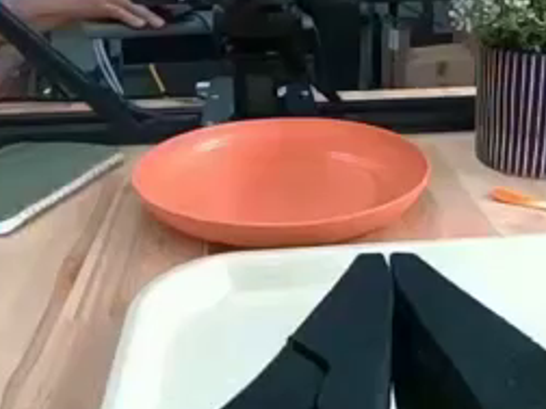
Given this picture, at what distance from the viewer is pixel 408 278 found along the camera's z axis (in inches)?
3.72

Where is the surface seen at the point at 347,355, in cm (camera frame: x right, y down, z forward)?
(0.8, 1.5, 7.1)

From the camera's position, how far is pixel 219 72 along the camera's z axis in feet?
2.606

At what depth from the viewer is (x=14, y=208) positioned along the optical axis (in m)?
0.634

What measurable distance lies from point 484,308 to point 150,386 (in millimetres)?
340

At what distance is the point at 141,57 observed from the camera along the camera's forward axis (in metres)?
1.193

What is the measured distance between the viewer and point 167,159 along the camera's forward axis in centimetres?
63.1

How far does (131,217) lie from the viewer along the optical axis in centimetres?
62.7

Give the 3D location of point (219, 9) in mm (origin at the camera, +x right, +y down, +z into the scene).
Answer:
(-41, -156, 558)

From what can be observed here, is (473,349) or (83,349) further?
(83,349)

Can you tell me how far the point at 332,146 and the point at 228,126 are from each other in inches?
4.08

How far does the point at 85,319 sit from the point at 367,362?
0.430 m

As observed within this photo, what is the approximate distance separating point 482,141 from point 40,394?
48.9 cm

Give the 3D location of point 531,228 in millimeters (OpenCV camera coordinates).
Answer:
(216, 19, 572)

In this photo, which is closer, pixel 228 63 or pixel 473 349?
pixel 473 349

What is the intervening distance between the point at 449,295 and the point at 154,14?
1.828ft

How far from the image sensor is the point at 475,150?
73.4 centimetres

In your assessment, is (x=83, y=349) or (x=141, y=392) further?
(x=83, y=349)

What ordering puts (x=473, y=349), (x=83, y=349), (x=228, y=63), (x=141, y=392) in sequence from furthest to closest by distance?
(x=228, y=63), (x=83, y=349), (x=141, y=392), (x=473, y=349)

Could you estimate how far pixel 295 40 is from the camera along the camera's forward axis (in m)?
0.704

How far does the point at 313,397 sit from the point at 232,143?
2.058 ft

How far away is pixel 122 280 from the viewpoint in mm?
523

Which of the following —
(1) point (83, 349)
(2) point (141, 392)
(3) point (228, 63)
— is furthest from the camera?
(3) point (228, 63)
